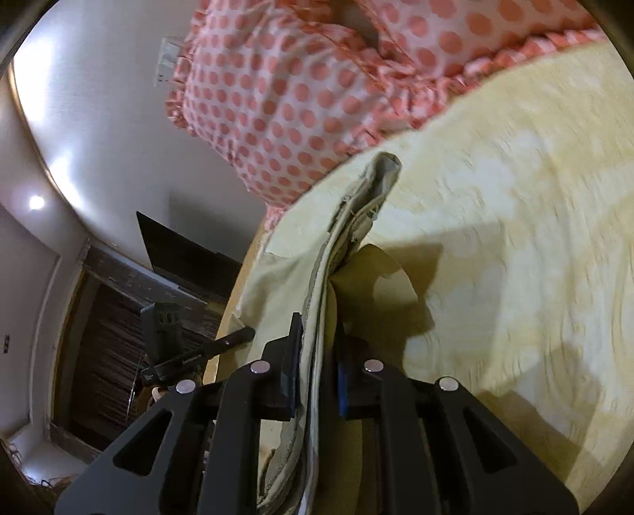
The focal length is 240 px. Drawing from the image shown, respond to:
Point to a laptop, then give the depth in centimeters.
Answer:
[186,258], 102.6 centimeters

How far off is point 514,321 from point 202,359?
31.0 cm

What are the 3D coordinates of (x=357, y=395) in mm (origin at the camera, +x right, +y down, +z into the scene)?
(13, 43, 68)

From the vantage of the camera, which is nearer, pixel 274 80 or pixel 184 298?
pixel 274 80

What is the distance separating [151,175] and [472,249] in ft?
3.71

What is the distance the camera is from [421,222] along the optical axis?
0.16 metres

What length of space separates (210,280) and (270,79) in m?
1.05

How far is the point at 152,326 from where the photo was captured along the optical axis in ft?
0.87

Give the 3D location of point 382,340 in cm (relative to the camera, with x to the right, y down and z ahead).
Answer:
(4.2, 5.2, 14.5)

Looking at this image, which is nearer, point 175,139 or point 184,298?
point 175,139

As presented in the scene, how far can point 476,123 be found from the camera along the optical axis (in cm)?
14.3

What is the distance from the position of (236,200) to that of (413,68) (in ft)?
2.53

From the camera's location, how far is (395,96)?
10.26 inches

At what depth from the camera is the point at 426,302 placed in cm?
13.0

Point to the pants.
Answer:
(357, 222)

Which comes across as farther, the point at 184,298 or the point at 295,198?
the point at 184,298

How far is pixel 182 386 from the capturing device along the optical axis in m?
0.06

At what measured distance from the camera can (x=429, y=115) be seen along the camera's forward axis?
21.4 centimetres

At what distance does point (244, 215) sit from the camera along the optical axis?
0.94 meters
